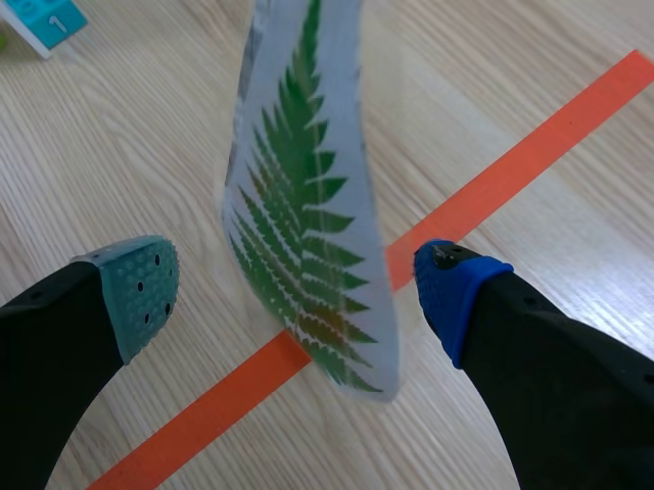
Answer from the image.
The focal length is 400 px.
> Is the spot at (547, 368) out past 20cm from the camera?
no
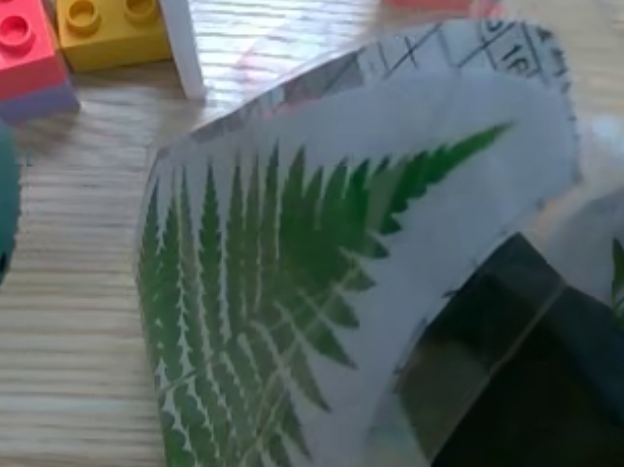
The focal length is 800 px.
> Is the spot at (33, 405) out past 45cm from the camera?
no
